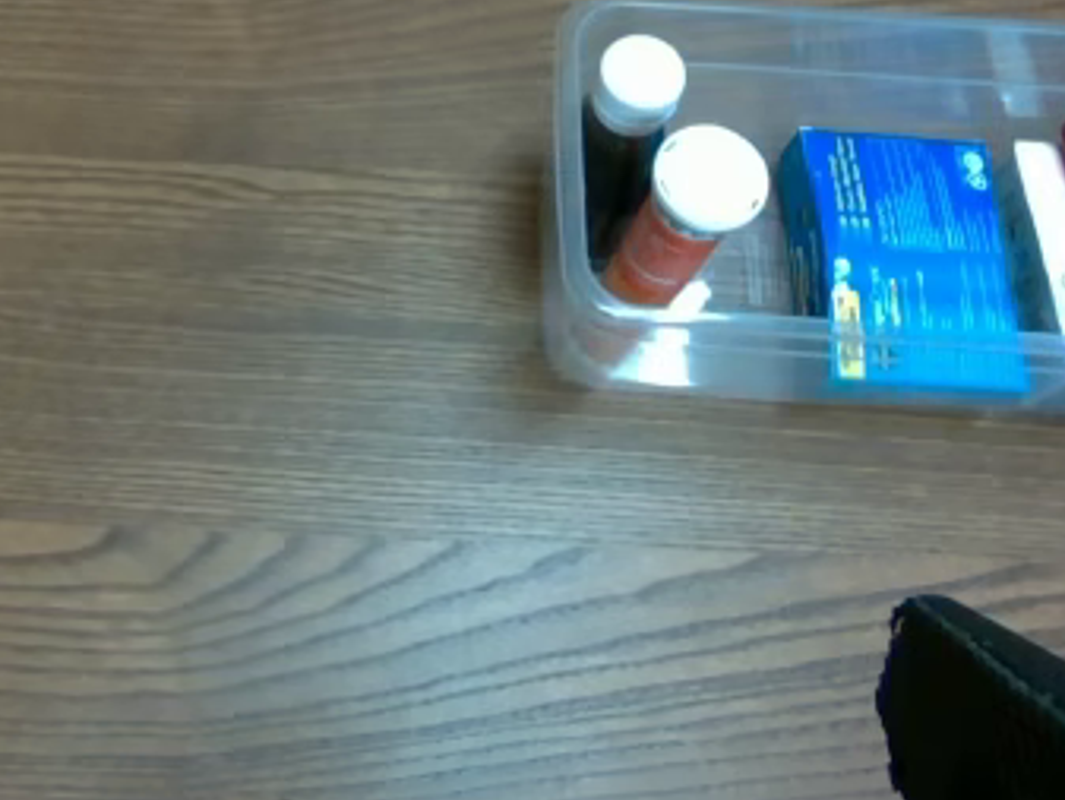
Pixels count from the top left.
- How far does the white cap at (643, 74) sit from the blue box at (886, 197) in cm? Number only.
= 14.7
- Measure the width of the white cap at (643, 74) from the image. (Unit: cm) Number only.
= 2.9
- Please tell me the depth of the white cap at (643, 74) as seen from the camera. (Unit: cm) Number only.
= 34.9
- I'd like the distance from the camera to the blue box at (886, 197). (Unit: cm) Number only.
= 42.5
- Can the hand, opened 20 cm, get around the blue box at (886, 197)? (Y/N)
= Y
